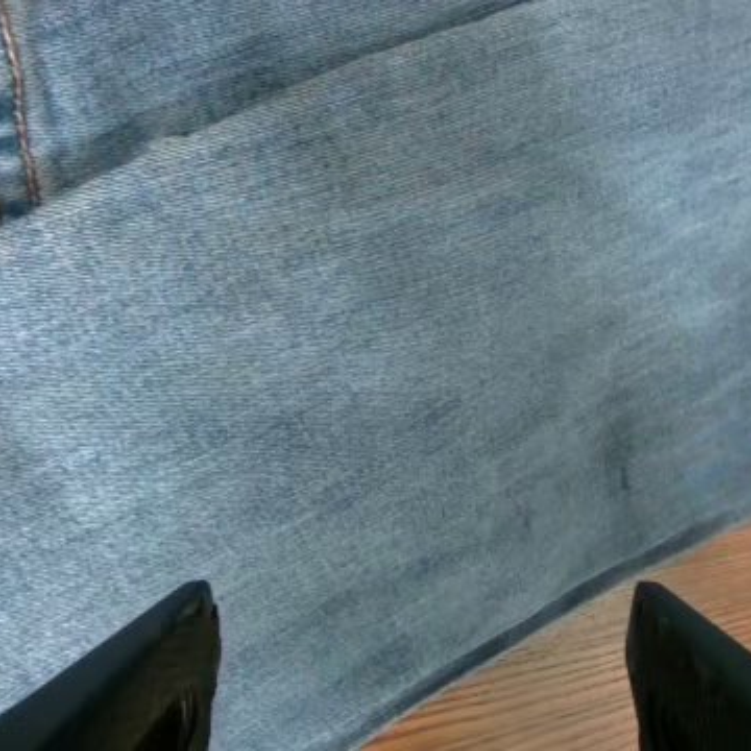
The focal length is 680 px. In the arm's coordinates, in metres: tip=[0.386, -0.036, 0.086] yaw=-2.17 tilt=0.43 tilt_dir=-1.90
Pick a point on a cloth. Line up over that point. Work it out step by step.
Cloth: at (466, 284)
Going straight down, the gripper lands at: (272, 384)
Offset right in the image ~ 0.058 m
Offset up in the image ~ 0.023 m
Image right, in the arm's axes = (cos(yaw), sin(yaw)) = (cos(-2.17), sin(-2.17)) = (-0.564, -0.826)
Image up, in the arm's axes = (-sin(yaw), cos(yaw)) = (0.826, -0.564)
Move = offset right * image right + offset up * image up = 0.058 * (-0.564, -0.826) + 0.023 * (0.826, -0.564) = (-0.014, -0.061) m
New position = tip + move = (0.386, -0.036) + (-0.014, -0.061) = (0.372, -0.097) m
Distance to move = sqrt((-0.014)**2 + (-0.061)**2) = 0.063 m
Already lined up (within 0.02 m)? 0.063 >= 0.02, so no
